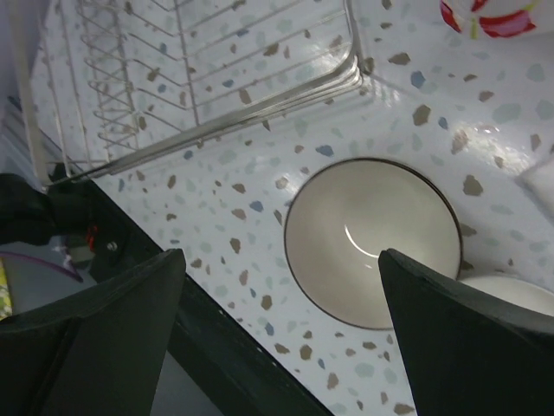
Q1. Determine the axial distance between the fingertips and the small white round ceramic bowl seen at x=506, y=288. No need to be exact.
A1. 3 centimetres.

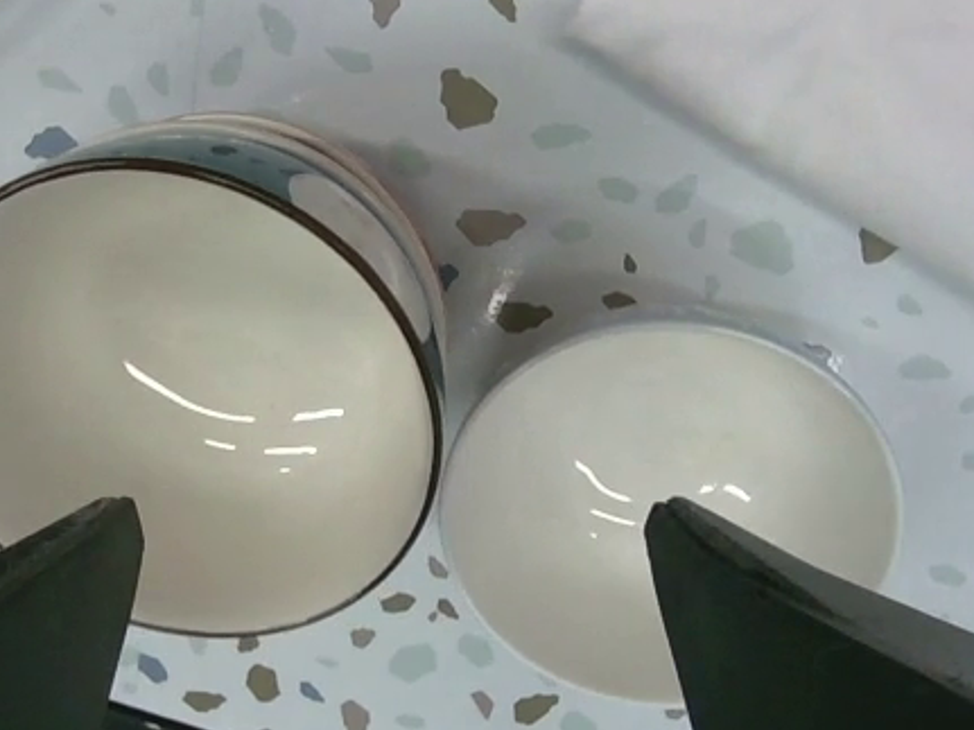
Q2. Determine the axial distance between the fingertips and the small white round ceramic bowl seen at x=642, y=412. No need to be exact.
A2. 10 centimetres.

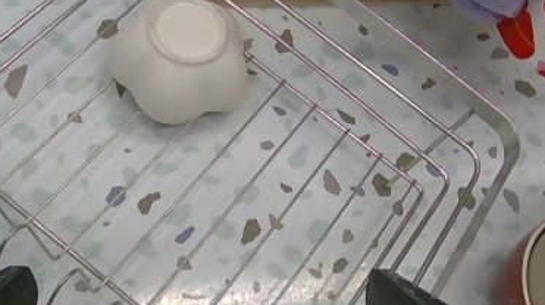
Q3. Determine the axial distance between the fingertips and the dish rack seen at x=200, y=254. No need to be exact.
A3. 14 centimetres.

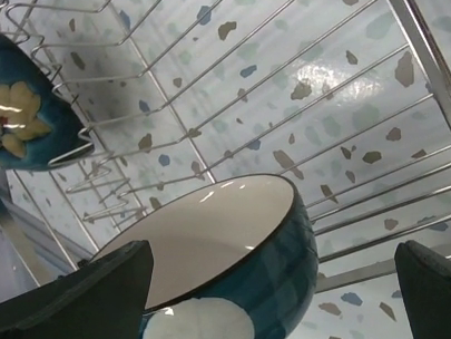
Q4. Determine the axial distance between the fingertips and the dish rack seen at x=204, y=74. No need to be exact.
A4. 21 centimetres.

